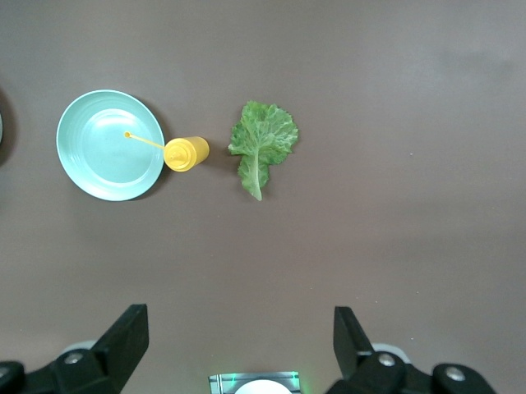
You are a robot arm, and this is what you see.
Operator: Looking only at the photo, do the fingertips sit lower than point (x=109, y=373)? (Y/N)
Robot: N
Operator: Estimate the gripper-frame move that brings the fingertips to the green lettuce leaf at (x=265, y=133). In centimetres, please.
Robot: 1.6 to the right / 12.8 up / 42.4 forward
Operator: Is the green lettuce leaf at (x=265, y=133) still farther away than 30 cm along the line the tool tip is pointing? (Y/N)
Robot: Y
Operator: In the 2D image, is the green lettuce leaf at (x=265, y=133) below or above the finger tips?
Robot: above
